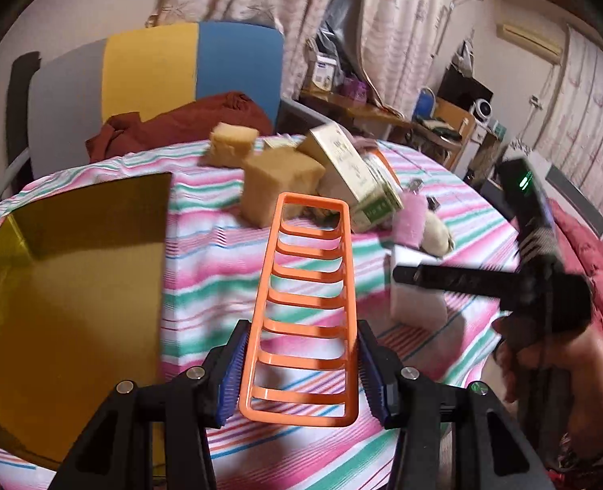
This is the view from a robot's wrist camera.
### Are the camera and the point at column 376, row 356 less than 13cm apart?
yes

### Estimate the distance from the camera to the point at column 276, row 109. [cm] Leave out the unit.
96.2

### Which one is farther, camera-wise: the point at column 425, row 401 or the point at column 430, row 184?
point at column 430, row 184

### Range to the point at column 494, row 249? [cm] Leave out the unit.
37.6

